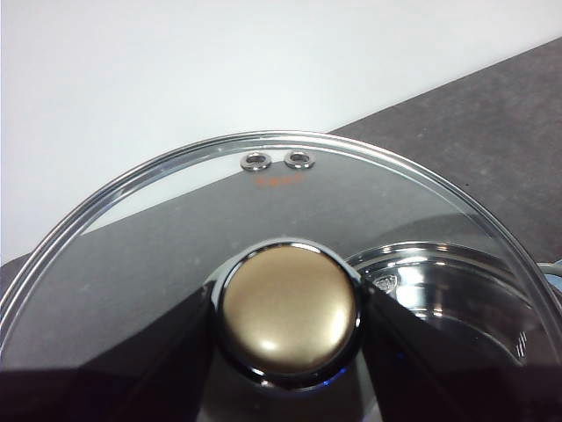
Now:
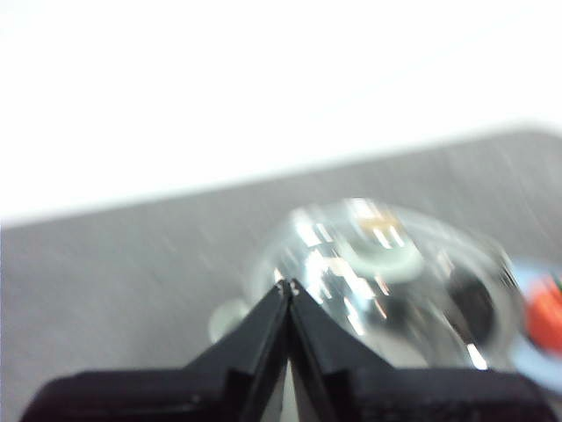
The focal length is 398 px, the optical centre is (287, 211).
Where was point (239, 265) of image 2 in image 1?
hidden
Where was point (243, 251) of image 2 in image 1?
hidden
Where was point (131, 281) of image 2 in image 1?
hidden
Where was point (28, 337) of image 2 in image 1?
hidden
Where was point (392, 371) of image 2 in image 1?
on the gripper
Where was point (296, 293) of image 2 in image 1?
on the gripper
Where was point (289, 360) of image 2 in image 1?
on the gripper
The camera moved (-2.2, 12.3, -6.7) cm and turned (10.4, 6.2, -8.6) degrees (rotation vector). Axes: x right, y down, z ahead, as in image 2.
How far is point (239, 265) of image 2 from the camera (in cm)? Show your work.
In image 1: hidden, so can't triangulate
Depth by eye ≈ 60.2 cm
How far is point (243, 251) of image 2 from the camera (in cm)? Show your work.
In image 1: hidden, so can't triangulate
Depth by eye ≈ 63.3 cm
